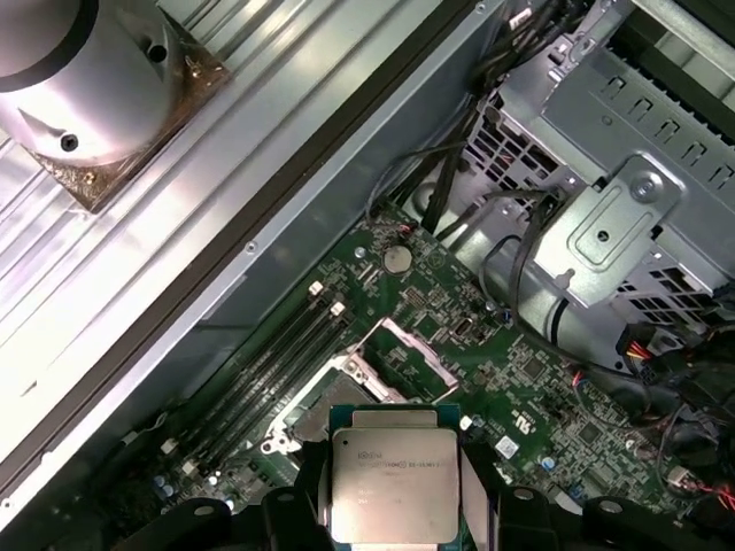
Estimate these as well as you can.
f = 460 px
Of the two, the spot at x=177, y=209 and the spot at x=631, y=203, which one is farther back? The spot at x=177, y=209
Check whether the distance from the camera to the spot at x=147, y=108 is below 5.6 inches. No
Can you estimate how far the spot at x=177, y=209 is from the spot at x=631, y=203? 12.6 inches
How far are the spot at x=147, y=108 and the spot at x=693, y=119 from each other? 14.0 inches
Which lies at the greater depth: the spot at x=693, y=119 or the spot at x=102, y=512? The spot at x=102, y=512
